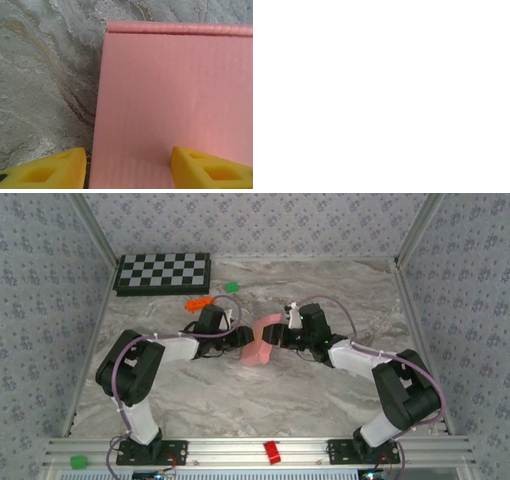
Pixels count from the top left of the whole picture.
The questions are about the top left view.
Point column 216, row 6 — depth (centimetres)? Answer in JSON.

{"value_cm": 31.8}

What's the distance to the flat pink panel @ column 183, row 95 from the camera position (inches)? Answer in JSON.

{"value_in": 4.0}

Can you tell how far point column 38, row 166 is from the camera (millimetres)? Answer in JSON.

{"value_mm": 71}

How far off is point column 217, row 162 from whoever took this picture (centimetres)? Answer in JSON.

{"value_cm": 7.2}

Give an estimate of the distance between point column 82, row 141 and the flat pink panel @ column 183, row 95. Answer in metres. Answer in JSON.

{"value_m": 0.074}

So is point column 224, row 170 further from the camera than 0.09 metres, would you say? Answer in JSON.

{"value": false}

